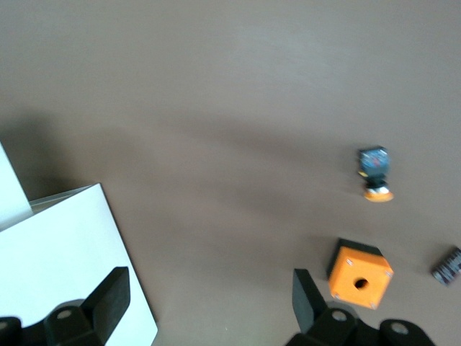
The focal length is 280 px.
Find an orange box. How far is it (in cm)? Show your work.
Pixel: (360, 275)
Opposite edges: (353, 303), (367, 252)
Size in pixels = √((367 − 353)² + (303 − 252)²) = 53 px
Real size ≈ 8.6 cm
Distance from the camera = focal length × real size / size in pixels = 280 × 8.6 / 53 = 45.4 cm
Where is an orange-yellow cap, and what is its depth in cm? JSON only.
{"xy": [378, 196], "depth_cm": 42.7}
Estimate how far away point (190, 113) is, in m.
0.466
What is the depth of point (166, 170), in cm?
50.3
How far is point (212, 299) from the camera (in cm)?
57.1
